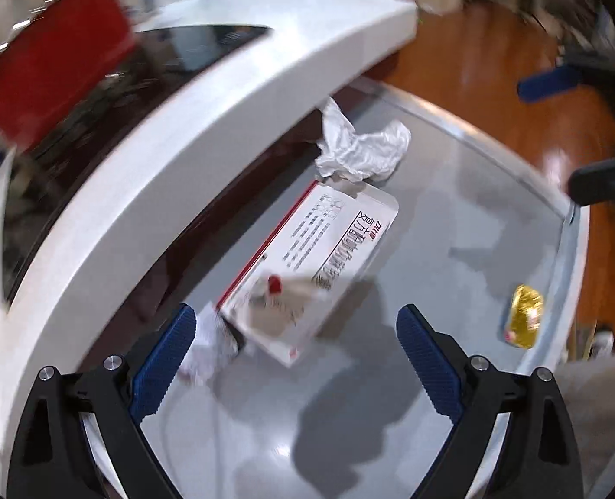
If I'm looking through this camera, how far away is pixel (487, 214)? (in centimetres)
I'd estimate 21.0 cm.
At what distance from the camera does pixel (424, 111) appear? (in centimetres)
Its depth is about 26.2 cm.
From where this photo was taken, how far away is pixel (134, 252)? (in centimetres)
Looks like 11.5 cm.
In the actual world, pixel (479, 180) is how far from pixel (192, 426)? (in centimetres)
35.3 cm
Pixel (479, 180) vs pixel (281, 366): is the first one nearer the camera?
no
In three-dimensional space, how far apart are pixel (281, 366) and pixel (487, 214)? (in centimetres)
~22.7 cm
How far is pixel (192, 426) from where the picture was taken? (in centimetres)
17.3 cm from the camera.
Pixel (493, 316): less than 40 cm from camera?
yes
